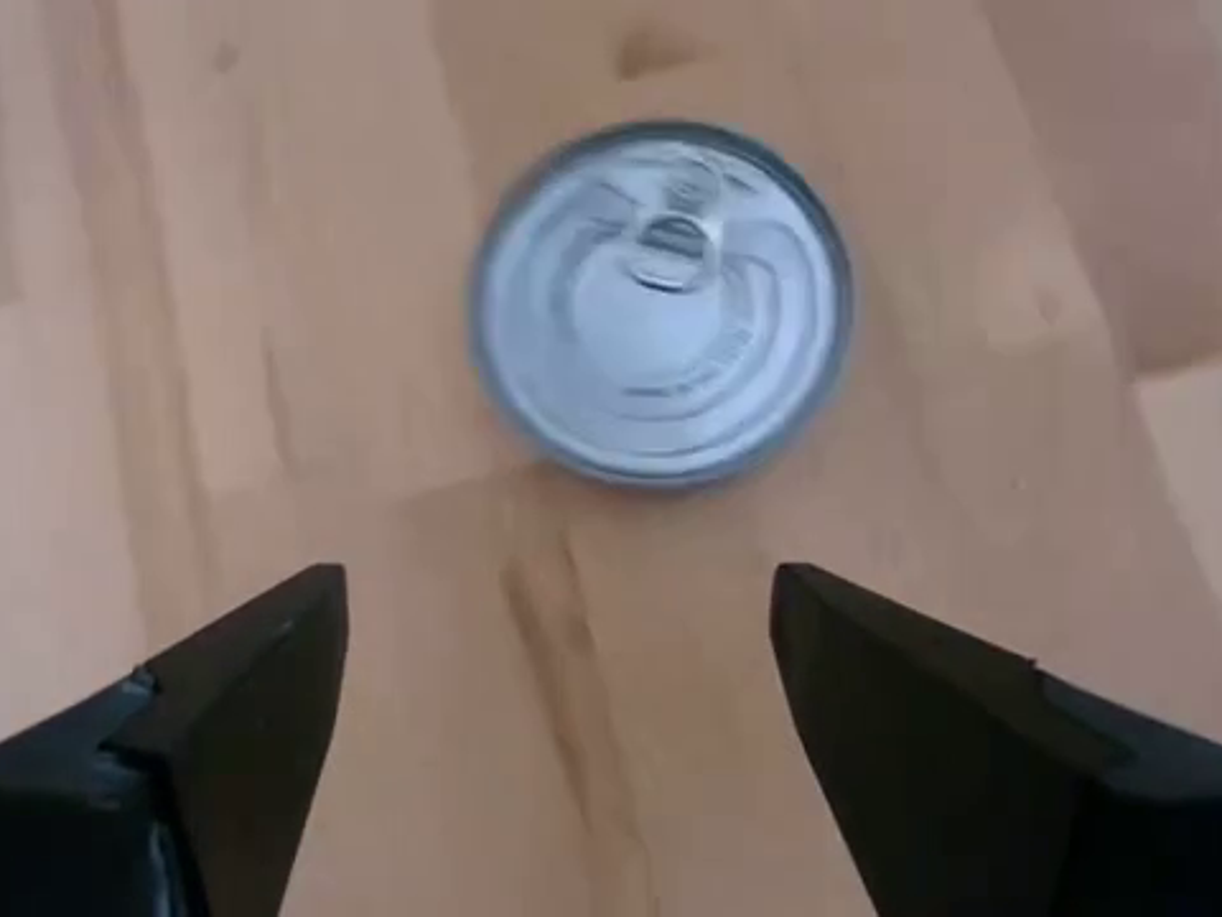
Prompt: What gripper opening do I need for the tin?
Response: Something like 8.5 centimeters.

